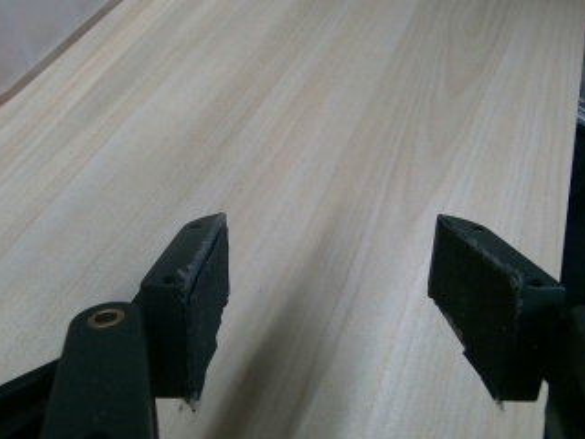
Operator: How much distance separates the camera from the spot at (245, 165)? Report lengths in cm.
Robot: 15.9 cm.
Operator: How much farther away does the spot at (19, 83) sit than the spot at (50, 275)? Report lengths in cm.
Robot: 2.6 cm.
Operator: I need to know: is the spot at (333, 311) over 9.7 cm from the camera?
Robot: Yes.
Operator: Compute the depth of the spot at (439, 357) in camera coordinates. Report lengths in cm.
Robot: 14.2 cm.
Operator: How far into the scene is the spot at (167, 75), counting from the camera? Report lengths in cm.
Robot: 17.0 cm.
